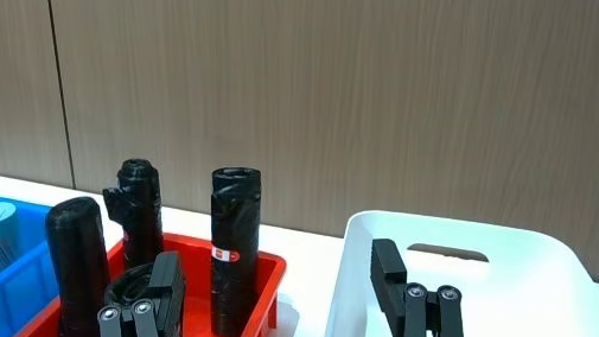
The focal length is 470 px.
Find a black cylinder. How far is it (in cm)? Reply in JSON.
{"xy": [235, 201], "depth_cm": 41.3}
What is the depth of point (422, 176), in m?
0.568
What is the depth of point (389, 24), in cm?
52.0
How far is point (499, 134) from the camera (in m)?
0.521
